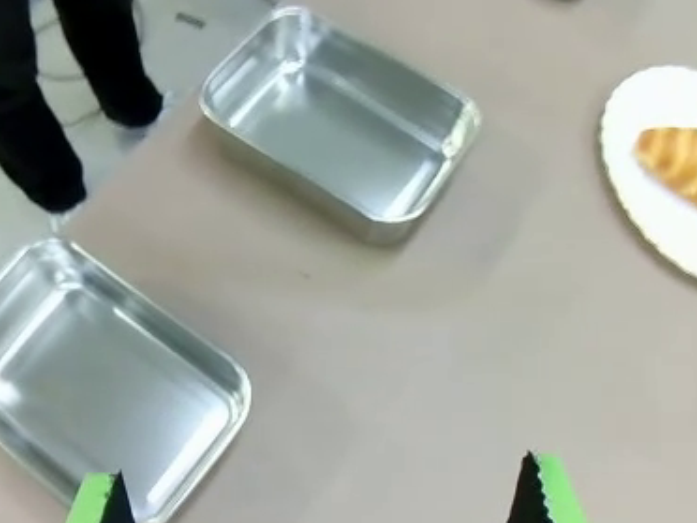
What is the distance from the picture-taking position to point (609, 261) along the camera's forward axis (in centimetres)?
51.1

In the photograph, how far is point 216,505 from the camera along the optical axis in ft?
1.35

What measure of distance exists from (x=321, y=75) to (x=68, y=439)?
1.135 feet

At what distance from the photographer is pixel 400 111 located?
0.53 metres

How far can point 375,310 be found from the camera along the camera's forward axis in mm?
477

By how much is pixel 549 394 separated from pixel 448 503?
0.11 meters

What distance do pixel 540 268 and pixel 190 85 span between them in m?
1.36

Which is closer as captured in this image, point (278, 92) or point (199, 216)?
point (199, 216)

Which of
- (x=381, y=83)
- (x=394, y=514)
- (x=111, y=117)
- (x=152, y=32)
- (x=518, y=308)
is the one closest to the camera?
(x=394, y=514)

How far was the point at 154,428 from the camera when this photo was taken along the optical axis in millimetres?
426

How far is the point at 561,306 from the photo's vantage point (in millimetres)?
492

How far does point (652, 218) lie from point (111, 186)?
430 millimetres

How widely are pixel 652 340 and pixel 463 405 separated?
0.17 meters

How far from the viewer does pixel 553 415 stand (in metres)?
0.46

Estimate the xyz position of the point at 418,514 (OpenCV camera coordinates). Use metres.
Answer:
(0.048, 0.164, 0.422)

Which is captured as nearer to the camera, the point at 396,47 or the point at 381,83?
the point at 381,83

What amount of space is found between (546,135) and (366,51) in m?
0.17

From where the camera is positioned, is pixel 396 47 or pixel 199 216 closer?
pixel 199 216

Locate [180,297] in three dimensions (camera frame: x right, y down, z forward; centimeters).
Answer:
(-11.7, 2.5, 46.6)

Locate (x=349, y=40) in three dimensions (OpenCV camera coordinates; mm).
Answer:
(3, -171, 509)

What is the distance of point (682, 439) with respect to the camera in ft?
1.51

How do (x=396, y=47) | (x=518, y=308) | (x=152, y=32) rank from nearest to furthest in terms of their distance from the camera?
(x=518, y=308) < (x=396, y=47) < (x=152, y=32)

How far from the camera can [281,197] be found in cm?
50.5
